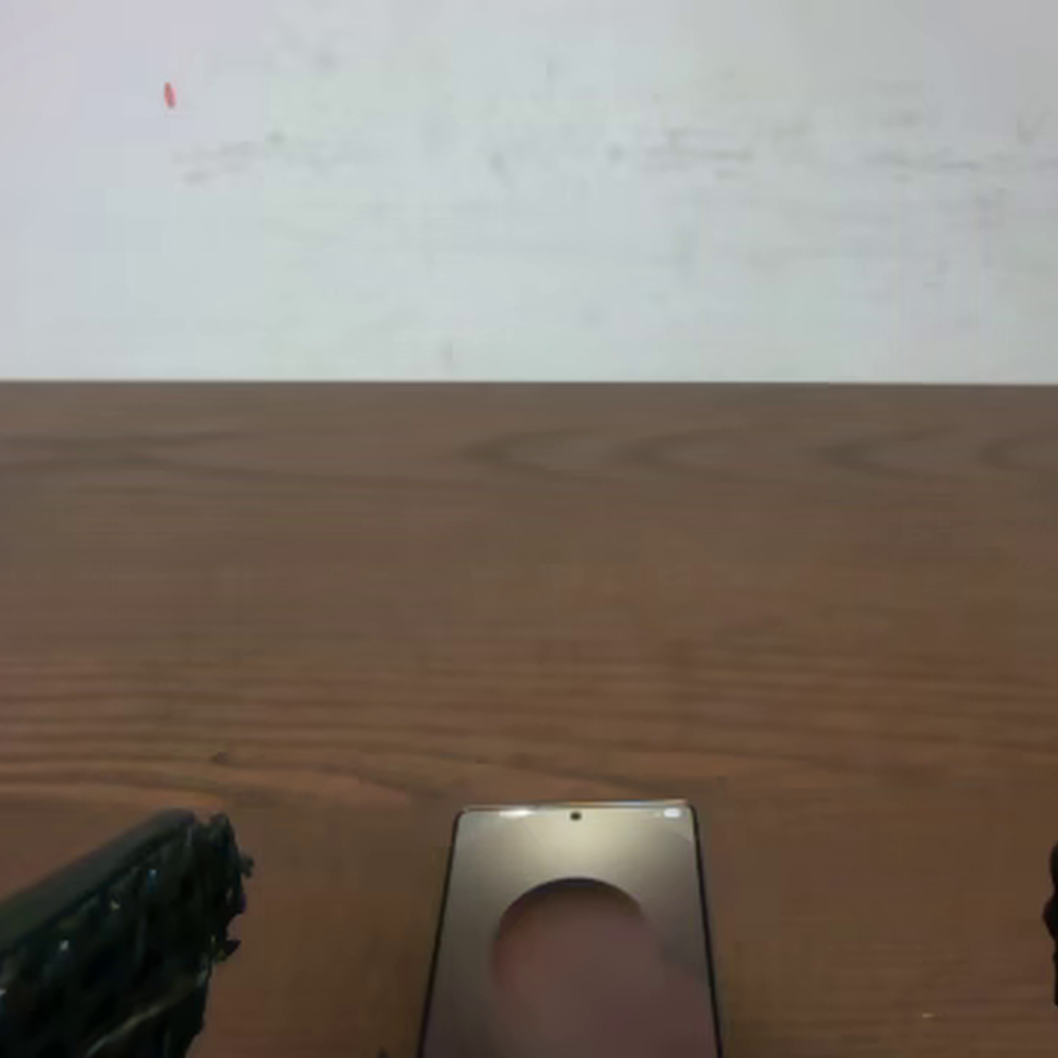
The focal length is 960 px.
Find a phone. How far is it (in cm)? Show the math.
Location: (571, 956)
Edges: (439, 930), (706, 930)
Apparent span = 706 − 439 = 267 px
Actual span ≈ 7.6 cm
Distance from the camera = focal length × actual span / apparent span = 960 × 7.6 / 267 = 27.3 cm
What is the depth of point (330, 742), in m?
0.336
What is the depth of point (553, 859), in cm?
28.5
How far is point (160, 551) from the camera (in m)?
0.434
